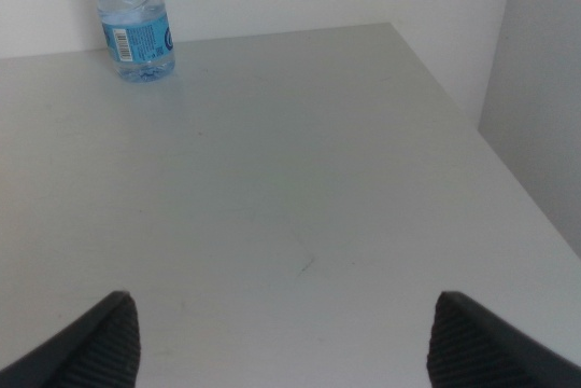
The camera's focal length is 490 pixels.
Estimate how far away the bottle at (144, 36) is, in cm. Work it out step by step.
Physical size ≈ 6.4 cm
Edges: (108, 44), (169, 31)
Size in pixels = √((169 − 108)² + (44 − 31)²) = 62 px
Depth = focal length × physical size / size in pixels = 490 × 6.4 / 62 = 50.6 cm
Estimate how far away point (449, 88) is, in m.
0.69
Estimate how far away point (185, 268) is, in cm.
30.4
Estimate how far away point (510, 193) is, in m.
0.34
